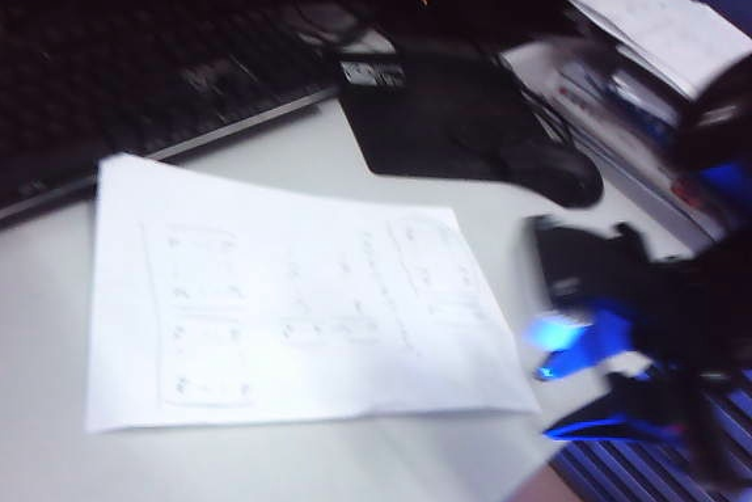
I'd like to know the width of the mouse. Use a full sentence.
The true width of the mouse is 5.2 cm.
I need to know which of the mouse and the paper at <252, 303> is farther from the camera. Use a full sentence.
Between the mouse and the paper at <252, 303>, the more distant from the lens is the mouse.
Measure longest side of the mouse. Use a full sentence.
Lengthwise, the mouse comes in at around 11.0 cm.
